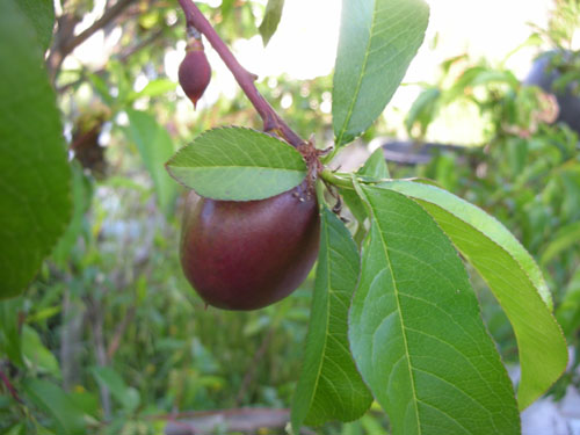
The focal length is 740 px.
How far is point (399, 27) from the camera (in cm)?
24.1
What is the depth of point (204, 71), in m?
0.240
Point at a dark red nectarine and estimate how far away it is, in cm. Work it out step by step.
Location: (249, 247)
Opposite edges: (182, 267), (319, 229)
Size in pixels = sqrt((319 - 182)^2 + (267 - 229)^2) = 142 px
Real size: about 4.6 cm
Depth = focal length * real size / size in pixels = 740 * 4.6 / 142 = 24.0 cm
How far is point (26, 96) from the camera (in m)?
0.143
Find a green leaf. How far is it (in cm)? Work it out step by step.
Location: (502, 283)
Opposite edges: (430, 186), (560, 374)
Size in pixels = sqrt((560 - 430)^2 + (374 - 186)^2) = 229 px
Real size: about 6.9 cm
Depth = focal length * real size / size in pixels = 740 * 6.9 / 229 = 22.3 cm
